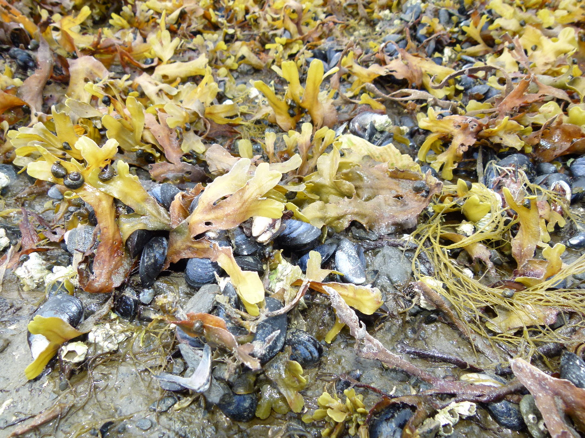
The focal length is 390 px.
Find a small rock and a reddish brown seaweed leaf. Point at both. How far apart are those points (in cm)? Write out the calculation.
Small rock: pixel (392, 270), depth ≈ 28.3 cm
Reddish brown seaweed leaf: pixel (389, 357), depth ≈ 22.2 cm
Offset in the image plane ≈ 4.5 cm
Depth offset = 28.3 - 22.2 = 6.1 cm
Total distance = √(offset in the image plane² + depth offset²) = √(4.5² + 6.1²) = 7.6 cm
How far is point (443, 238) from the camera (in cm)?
29.7
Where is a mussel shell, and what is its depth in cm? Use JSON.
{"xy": [57, 311], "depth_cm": 24.2}
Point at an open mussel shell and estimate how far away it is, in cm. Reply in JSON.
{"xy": [270, 333], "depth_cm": 22.6}
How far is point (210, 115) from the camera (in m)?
0.368
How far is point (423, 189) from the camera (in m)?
0.302
